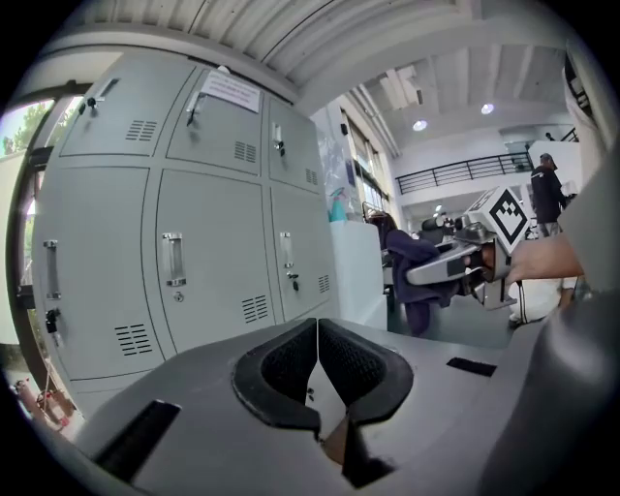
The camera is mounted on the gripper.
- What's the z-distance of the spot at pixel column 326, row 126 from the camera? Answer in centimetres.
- 164.4cm
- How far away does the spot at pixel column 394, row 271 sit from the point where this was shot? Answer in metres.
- 0.209m
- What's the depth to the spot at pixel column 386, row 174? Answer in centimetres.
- 513.6cm
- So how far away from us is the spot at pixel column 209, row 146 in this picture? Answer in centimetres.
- 29.1cm
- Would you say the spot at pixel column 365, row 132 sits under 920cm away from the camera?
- yep
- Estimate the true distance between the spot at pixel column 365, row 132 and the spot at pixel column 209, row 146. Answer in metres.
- 5.612m
